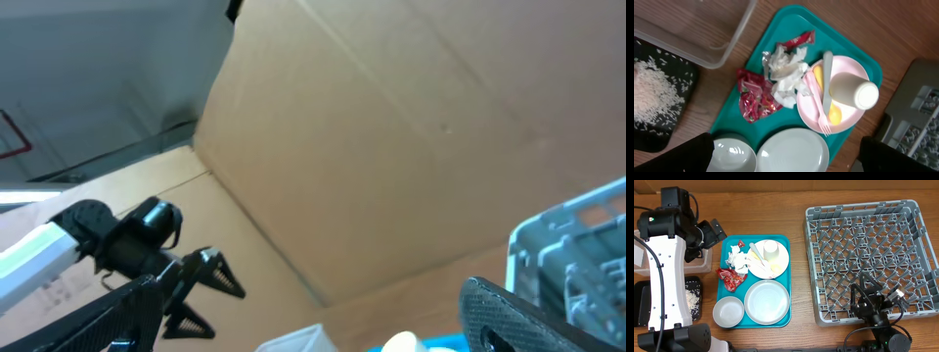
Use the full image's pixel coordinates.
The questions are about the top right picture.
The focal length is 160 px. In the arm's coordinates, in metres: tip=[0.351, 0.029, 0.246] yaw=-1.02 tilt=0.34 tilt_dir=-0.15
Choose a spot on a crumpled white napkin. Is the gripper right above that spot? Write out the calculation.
Crumpled white napkin: at (786, 74)
Spot straight below the gripper: (761, 81)
Offset right in the picture ~ 0.045 m
Offset up in the picture ~ 0.017 m
Picture right, in the arm's axes = (cos(yaw), sin(yaw)) = (cos(-1.02), sin(-1.02)) = (0.523, -0.852)
Picture up, in the arm's axes = (-sin(yaw), cos(yaw)) = (0.852, 0.523)
Move = offset right * picture right + offset up * picture up = 0.045 * (0.523, -0.852) + 0.017 * (0.852, 0.523) = (0.038, -0.029) m
New position = tip + move = (0.351, 0.029) + (0.038, -0.029) = (0.389, 0.000) m
Length of the move = sqrt(0.038**2 + (-0.029)**2) = 0.048 m
Lined up (within 0.02 m)? 0.048 >= 0.02, so no
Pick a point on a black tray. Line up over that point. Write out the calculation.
Black tray: at (686, 71)
Spot straight below the gripper: (761, 81)
Offset right in the picture ~ -0.143 m
Offset up in the picture ~ 0.019 m
Picture right, in the arm's axes = (cos(yaw), sin(yaw)) = (cos(-1.02), sin(-1.02)) = (0.523, -0.852)
Picture up, in the arm's axes = (-sin(yaw), cos(yaw)) = (0.852, 0.523)
Move = offset right * picture right + offset up * picture up = -0.143 * (0.523, -0.852) + 0.019 * (0.852, 0.523) = (-0.059, 0.132) m
New position = tip + move = (0.351, 0.029) + (-0.059, 0.132) = (0.292, 0.161) m
Length of the move = sqrt((-0.059)**2 + 0.132**2) = 0.145 m
Lined up before the move (within 0.02 m)? 0.145 >= 0.02, so no
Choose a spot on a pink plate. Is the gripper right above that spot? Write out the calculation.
Pink plate: at (858, 117)
Spot straight below the gripper: (761, 81)
Offset right in the picture ~ 0.237 m
Offset up in the picture ~ -0.098 m
Picture right, in the arm's axes = (cos(yaw), sin(yaw)) = (cos(-1.02), sin(-1.02)) = (0.523, -0.852)
Picture up, in the arm's axes = (-sin(yaw), cos(yaw)) = (0.852, 0.523)
Move = offset right * picture right + offset up * picture up = 0.237 * (0.523, -0.852) + (-0.098) * (0.852, 0.523) = (0.040, -0.253) m
New position = tip + move = (0.351, 0.029) + (0.040, -0.253) = (0.391, -0.224) m
Length of the move = sqrt(0.040**2 + (-0.253)**2) = 0.256 m
Lined up (within 0.02 m)? 0.256 >= 0.02, so no
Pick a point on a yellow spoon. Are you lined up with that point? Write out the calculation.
Yellow spoon: at (836, 114)
Spot straight below the gripper: (761, 81)
Offset right in the picture ~ 0.182 m
Offset up in the picture ~ -0.090 m
Picture right, in the arm's axes = (cos(yaw), sin(yaw)) = (cos(-1.02), sin(-1.02)) = (0.523, -0.852)
Picture up, in the arm's axes = (-sin(yaw), cos(yaw)) = (0.852, 0.523)
Move = offset right * picture right + offset up * picture up = 0.182 * (0.523, -0.852) + (-0.090) * (0.852, 0.523) = (0.019, -0.202) m
New position = tip + move = (0.351, 0.029) + (0.019, -0.202) = (0.370, -0.173) m
Length of the move = sqrt(0.019**2 + (-0.202)**2) = 0.203 m
Lined up (within 0.02 m)? 0.203 >= 0.02, so no
